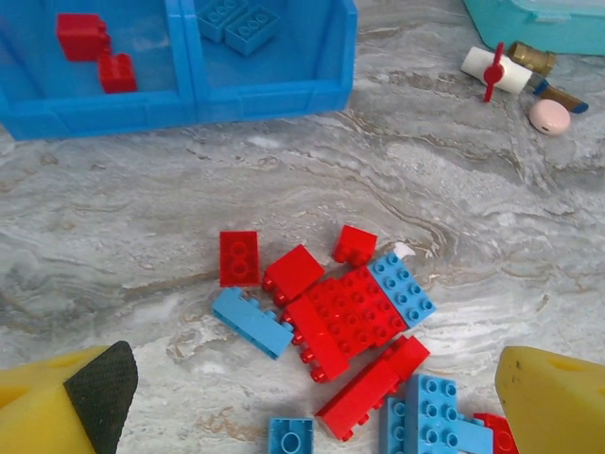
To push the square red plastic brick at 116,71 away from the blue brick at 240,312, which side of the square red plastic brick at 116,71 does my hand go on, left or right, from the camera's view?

right

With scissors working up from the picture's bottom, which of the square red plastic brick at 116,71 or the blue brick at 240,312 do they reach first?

the blue brick

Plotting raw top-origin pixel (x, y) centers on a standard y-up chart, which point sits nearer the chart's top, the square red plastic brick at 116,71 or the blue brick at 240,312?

the blue brick

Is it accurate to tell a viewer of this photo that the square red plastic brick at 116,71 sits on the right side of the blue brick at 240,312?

no

